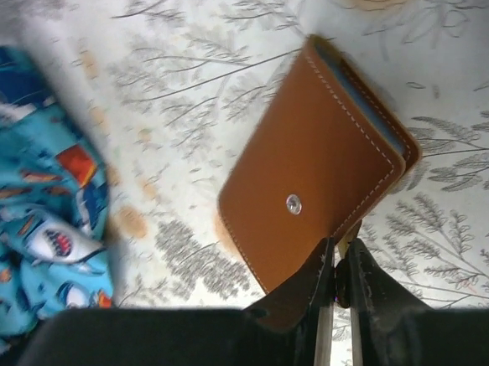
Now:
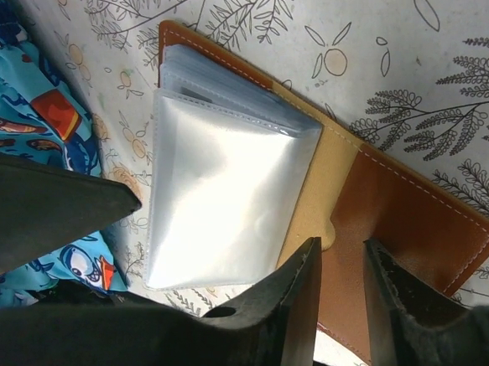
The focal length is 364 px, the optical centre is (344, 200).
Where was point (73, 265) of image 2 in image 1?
[70, 301]
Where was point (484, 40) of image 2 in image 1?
[424, 118]
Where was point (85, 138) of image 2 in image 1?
[98, 184]
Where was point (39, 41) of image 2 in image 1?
[62, 103]
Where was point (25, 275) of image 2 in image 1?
[4, 319]
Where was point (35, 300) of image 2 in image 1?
[6, 346]
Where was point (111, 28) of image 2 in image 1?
[137, 97]
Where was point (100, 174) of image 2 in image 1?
[106, 215]
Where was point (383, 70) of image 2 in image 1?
hidden
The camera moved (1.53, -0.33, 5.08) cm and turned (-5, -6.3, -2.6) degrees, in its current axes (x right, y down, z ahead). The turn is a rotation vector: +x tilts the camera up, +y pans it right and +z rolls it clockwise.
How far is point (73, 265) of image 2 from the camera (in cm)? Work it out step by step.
Same point in image 1: (70, 301)
Lens distortion: small
Without the rotation = (70, 301) rotated by (5, 6.3, 2.6) degrees = (129, 251)
Disparity in x = 129 - 73 = 56 px
Pixels from centre = 129 - 344 = -215 px
Depth = (focal length * move right - pixels from centre * move ahead) / disparity = (364 * 1.53 - (-215) * 5.08) / 56 = (556.92 - (-1092.2)) / 56 = 1649.12 / 56 = 29.4 cm
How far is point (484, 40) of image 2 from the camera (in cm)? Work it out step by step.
Same point in image 1: (424, 118)
Lens distortion: small
Without the rotation = (424, 118) rotated by (5, 6.3, 2.6) degrees = (474, 86)
Disparity in y = 86 - 40 = 46 px
Pixels from centre = 86 - 200 = -114 px
Depth = (focal length * move down - pixels from centre * move ahead) / disparity = (364 * (-0.33) - (-114) * 5.08) / 46 = (-120.12 - (-579.12)) / 46 = 459 / 46 = 10.0 cm
